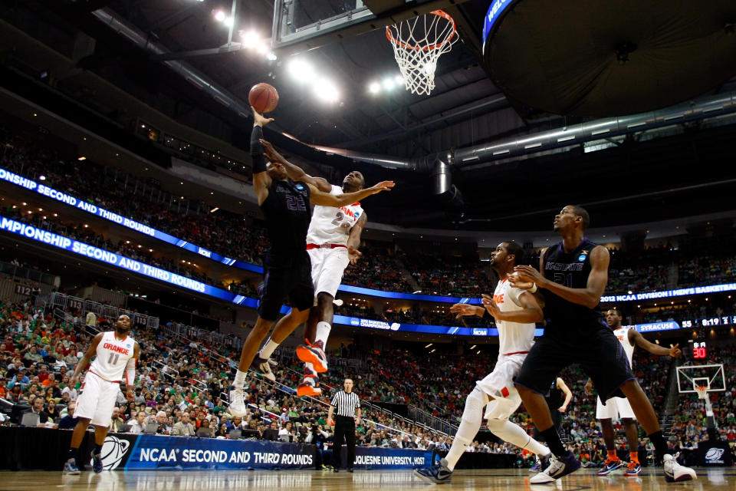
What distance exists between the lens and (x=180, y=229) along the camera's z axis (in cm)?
2831

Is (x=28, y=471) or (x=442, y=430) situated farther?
(x=442, y=430)

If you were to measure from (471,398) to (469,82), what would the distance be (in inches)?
926

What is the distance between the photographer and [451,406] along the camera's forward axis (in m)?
30.3

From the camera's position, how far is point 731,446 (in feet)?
61.2

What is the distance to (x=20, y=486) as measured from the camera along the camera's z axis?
138 inches

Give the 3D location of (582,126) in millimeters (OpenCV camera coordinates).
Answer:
(10092, -5579, 25469)

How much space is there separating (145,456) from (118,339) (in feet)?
6.09

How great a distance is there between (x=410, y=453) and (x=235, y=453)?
6394mm

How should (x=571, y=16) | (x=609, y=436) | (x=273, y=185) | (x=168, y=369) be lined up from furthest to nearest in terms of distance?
(x=168, y=369) → (x=609, y=436) → (x=571, y=16) → (x=273, y=185)

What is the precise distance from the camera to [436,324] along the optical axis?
35.0 metres

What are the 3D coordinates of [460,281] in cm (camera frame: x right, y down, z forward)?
(648, 250, 3794)

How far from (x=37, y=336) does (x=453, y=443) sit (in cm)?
1425

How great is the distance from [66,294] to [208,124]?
12518 mm

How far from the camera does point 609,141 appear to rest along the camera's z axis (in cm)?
2714

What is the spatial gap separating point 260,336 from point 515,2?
182 inches

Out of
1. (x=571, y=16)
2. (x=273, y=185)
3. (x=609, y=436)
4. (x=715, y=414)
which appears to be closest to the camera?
(x=273, y=185)

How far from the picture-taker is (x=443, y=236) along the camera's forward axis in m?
40.0

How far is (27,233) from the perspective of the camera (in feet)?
68.5

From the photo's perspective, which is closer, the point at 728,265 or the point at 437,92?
the point at 437,92

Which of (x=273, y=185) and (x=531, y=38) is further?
(x=531, y=38)

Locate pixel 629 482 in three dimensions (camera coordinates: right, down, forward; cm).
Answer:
(255, 231, 529)

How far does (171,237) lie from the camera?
2709cm
